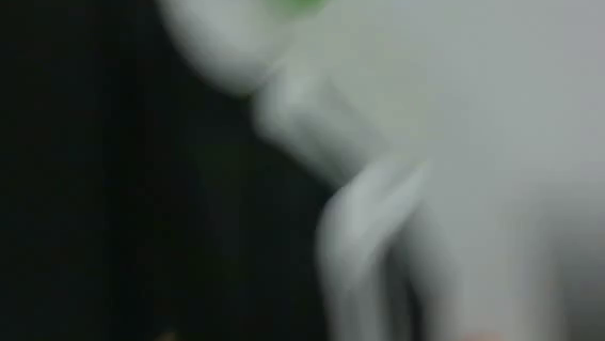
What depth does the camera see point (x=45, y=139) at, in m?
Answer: 0.378
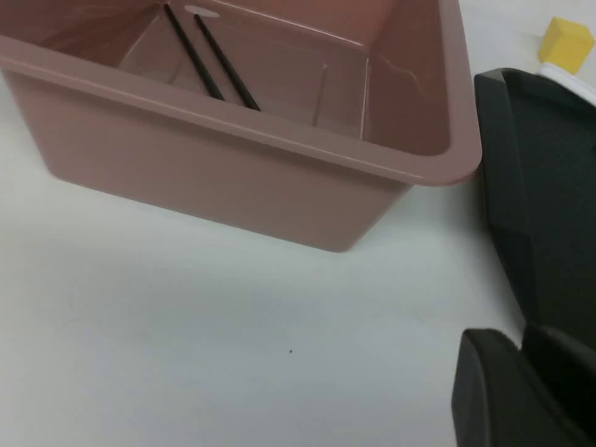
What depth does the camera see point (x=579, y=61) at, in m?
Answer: 0.534
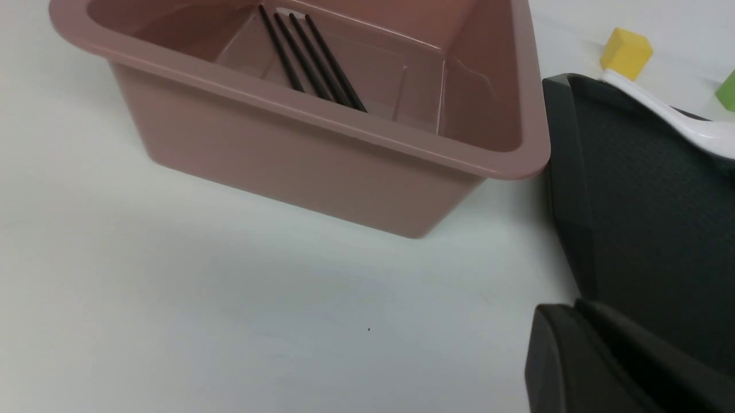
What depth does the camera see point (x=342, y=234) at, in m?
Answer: 0.293
